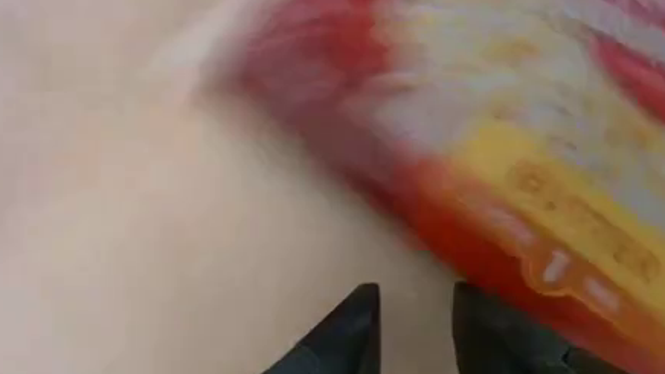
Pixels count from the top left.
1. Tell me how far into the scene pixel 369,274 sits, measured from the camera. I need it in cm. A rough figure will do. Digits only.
11
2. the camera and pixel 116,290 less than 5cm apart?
No
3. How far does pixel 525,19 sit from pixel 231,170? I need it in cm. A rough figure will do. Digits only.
7
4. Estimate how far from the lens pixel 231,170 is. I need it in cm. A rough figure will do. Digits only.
12
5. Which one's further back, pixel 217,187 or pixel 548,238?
pixel 217,187
